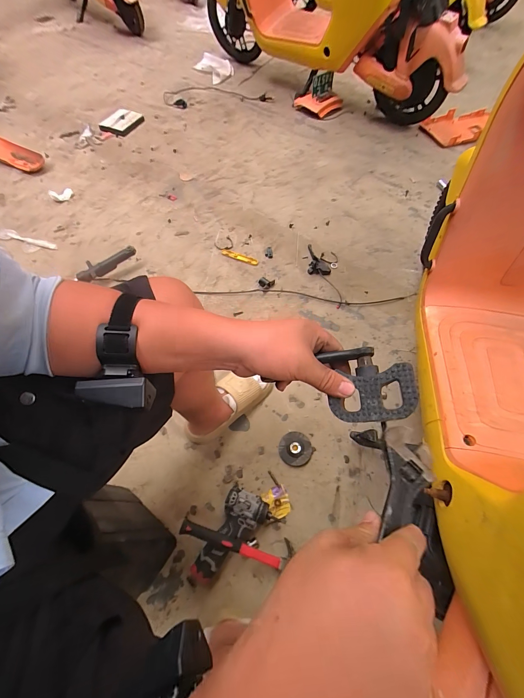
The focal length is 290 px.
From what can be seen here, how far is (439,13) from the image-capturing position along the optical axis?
147.6cm

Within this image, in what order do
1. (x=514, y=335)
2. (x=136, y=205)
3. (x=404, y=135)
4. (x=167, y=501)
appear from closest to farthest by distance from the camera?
(x=514, y=335) < (x=167, y=501) < (x=136, y=205) < (x=404, y=135)

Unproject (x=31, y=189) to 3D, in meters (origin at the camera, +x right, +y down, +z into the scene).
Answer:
(-1.070, -0.739, 1.341)

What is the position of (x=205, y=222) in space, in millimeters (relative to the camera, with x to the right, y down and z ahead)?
(-248, -557, 1272)

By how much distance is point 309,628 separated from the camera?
160 millimetres

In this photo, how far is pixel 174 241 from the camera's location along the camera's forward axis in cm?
121.4

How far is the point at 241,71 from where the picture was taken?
1.997 meters

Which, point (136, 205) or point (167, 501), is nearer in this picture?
point (167, 501)

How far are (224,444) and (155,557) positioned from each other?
29.8 centimetres

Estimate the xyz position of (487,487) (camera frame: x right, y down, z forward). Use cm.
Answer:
(32.5, 20.0, 41.8)

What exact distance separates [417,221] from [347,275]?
0.497 m

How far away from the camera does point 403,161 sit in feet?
5.024

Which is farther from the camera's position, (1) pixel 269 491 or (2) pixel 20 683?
(1) pixel 269 491

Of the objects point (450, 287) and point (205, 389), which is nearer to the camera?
point (205, 389)

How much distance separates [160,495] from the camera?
77.7 cm

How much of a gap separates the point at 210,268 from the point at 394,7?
1630 millimetres

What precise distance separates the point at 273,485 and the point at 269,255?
848mm

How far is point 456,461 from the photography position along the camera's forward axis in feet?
1.674

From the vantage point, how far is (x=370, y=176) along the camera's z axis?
59.12 inches

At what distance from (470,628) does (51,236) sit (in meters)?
1.680

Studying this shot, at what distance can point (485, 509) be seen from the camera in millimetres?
396

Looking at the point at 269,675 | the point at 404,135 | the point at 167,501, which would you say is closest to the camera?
the point at 269,675

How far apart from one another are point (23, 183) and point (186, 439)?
146.5cm
